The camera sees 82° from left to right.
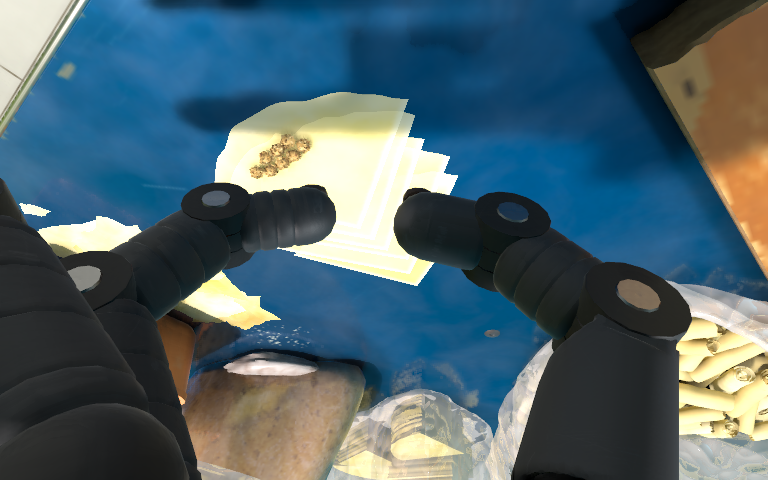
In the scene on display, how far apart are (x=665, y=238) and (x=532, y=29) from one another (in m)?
0.130

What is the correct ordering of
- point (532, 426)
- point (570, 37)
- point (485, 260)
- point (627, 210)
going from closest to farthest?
point (532, 426) < point (485, 260) < point (570, 37) < point (627, 210)

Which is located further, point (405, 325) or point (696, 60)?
point (405, 325)

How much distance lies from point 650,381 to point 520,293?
3.4 centimetres

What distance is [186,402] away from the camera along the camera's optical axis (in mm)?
322

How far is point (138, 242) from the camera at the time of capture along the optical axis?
93 mm

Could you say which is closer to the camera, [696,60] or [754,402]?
[696,60]

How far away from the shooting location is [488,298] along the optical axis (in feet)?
0.846

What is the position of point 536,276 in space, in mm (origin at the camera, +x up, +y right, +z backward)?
(-8, 35, -100)

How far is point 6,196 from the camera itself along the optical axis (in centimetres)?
6.5

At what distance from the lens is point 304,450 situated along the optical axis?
296 mm

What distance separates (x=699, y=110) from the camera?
0.446 feet

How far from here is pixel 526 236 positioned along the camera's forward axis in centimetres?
10.5

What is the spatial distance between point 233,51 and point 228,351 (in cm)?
24.4

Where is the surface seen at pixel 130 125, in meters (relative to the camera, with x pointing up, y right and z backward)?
(0.046, -0.102, -0.177)

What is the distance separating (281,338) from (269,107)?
19.0cm

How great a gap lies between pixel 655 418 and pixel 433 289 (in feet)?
0.607

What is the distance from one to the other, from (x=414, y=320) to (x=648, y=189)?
15.2cm

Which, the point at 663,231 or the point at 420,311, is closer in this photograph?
the point at 663,231

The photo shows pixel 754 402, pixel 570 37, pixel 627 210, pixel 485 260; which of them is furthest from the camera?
pixel 754 402

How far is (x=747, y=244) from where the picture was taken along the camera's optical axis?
0.638ft

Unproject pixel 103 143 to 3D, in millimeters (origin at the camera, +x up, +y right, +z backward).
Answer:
(41, -118, -185)

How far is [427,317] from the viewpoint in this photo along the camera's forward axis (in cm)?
27.8
